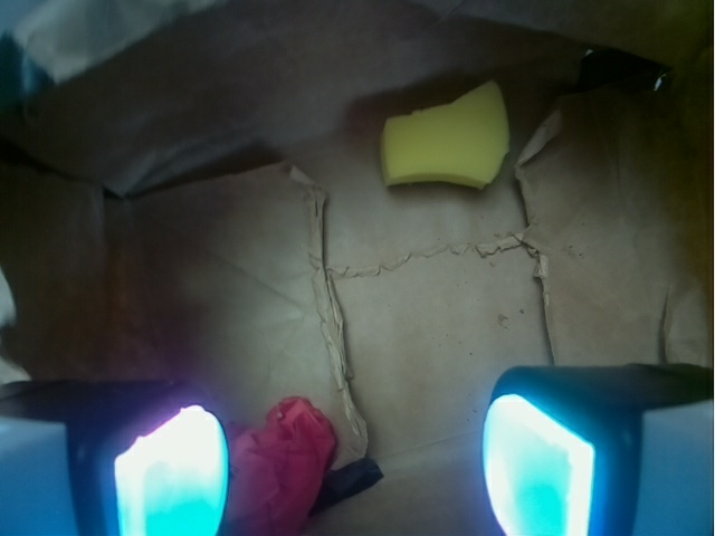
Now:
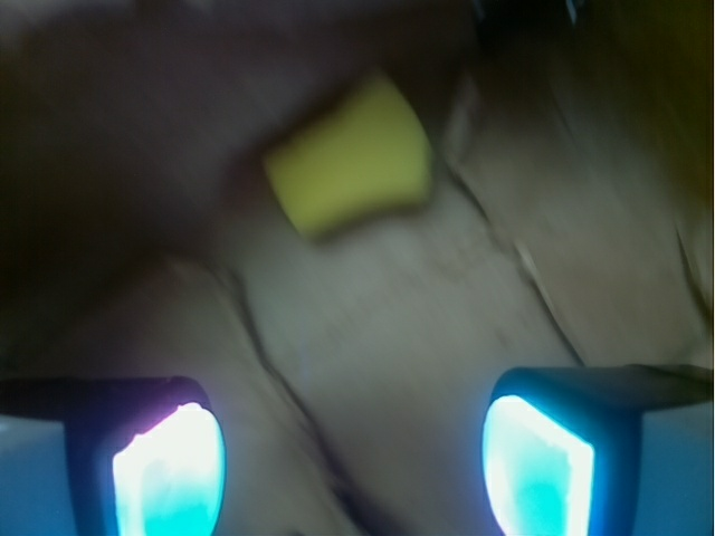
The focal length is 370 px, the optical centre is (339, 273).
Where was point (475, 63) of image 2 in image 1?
[569, 100]
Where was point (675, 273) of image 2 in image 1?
[651, 321]
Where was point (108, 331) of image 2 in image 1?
[219, 196]
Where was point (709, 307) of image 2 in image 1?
[665, 356]
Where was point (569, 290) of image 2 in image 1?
[564, 300]
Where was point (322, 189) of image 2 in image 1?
[418, 152]
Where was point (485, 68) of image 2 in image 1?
[575, 107]
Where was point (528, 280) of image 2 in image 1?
[537, 281]
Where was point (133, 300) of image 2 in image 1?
[244, 181]
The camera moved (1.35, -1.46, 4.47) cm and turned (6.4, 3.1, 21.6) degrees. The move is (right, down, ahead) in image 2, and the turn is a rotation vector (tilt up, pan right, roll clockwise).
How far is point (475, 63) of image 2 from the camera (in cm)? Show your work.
Same point in image 1: (569, 100)
Lens distortion: too large to triangulate
Depth ≈ 15.3 cm
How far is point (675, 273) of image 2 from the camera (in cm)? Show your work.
Same point in image 1: (651, 321)
Lens distortion: too large to triangulate
Depth ≈ 14.2 cm
